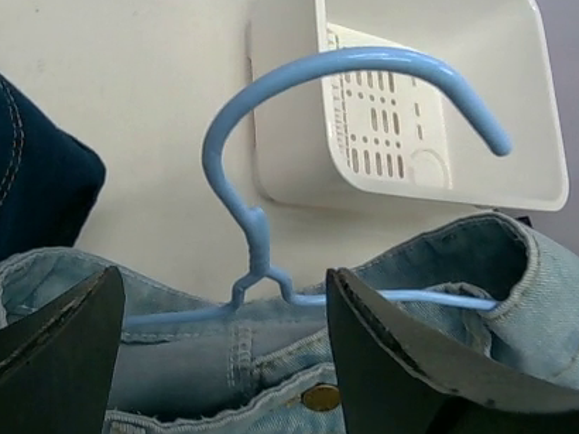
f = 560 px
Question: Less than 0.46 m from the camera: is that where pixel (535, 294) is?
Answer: yes

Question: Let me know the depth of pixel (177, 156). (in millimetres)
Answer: It's roughly 569 mm from the lens.

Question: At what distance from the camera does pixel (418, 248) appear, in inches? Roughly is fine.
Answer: 11 in, roughly.

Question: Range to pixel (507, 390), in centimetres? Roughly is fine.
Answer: Looks like 7 cm.

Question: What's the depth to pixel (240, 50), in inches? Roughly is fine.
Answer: 25 in, roughly.

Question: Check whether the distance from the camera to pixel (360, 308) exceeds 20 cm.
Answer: no

